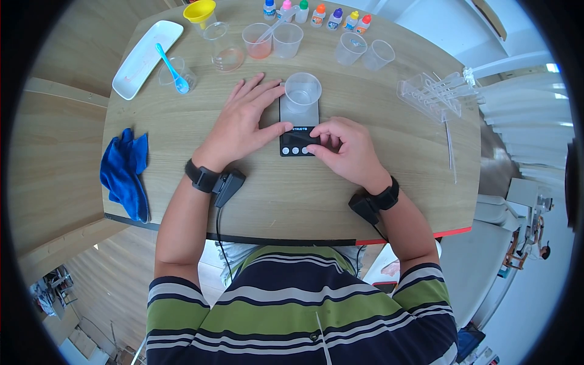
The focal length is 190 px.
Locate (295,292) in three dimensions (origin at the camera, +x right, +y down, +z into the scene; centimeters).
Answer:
(0.2, 18.0, 27.6)

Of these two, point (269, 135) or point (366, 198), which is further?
point (366, 198)

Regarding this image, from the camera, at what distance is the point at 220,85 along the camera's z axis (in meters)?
0.306

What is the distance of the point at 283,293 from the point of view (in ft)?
0.892

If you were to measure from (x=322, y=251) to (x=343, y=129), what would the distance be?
289 millimetres

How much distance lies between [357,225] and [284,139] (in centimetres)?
22.6

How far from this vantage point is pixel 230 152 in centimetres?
26.4

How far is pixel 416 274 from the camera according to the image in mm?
271

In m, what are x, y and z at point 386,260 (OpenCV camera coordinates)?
(0.405, 0.330, 0.700)

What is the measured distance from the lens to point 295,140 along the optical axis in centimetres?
31.8

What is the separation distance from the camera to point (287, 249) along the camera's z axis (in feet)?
1.331

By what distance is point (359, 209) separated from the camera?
0.326 m

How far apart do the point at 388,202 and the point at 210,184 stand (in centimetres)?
30.2

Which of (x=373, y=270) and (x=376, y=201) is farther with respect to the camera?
(x=373, y=270)

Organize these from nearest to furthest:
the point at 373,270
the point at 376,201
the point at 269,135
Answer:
the point at 269,135
the point at 376,201
the point at 373,270

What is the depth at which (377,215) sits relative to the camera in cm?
34.8

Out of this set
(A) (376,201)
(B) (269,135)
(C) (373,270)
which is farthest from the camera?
(C) (373,270)

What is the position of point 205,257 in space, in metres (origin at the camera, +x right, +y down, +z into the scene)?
(-0.579, 0.478, 1.073)

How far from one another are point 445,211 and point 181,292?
62.2 centimetres

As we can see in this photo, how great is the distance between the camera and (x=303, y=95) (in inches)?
11.86

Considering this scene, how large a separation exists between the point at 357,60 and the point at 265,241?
426 millimetres

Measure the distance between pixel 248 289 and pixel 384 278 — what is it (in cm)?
71.0
